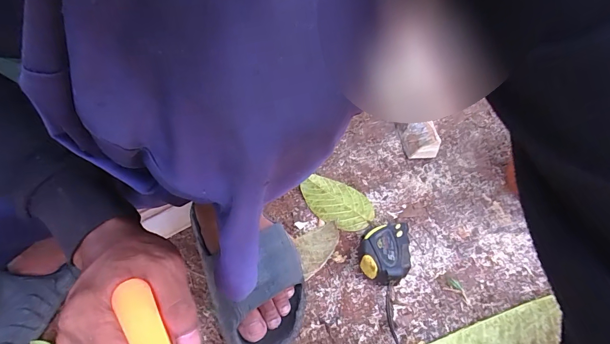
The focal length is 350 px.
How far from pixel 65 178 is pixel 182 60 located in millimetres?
214

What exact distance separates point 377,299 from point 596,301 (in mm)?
383

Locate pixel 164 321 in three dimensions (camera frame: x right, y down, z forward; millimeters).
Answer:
(-87, 92, 220)

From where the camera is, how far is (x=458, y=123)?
0.695 meters

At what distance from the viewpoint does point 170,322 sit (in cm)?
22.1

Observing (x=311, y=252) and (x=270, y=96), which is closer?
(x=270, y=96)

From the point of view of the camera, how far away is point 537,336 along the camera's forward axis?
1.359 feet

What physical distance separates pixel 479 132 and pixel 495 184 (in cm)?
12.7

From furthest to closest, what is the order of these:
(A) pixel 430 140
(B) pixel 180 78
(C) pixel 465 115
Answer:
1. (C) pixel 465 115
2. (A) pixel 430 140
3. (B) pixel 180 78

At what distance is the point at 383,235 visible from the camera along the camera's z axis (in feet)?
1.566

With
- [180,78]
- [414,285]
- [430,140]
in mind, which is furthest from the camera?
[430,140]

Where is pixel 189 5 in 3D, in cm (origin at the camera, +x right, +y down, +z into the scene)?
(-3.6, -5.2, 11.1)

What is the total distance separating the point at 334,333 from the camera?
434mm

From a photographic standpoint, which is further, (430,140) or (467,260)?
(430,140)

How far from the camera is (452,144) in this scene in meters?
0.656

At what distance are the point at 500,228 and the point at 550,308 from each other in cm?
12.6

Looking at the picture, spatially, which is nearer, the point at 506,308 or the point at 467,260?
the point at 506,308

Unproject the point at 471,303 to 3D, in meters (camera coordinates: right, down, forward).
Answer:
(0.214, 0.168, 0.455)

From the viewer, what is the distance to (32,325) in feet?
1.467

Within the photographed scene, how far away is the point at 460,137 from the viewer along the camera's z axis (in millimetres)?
670

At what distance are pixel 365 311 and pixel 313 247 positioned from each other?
109mm

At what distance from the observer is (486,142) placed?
0.649 metres

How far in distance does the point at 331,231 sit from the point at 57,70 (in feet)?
1.360
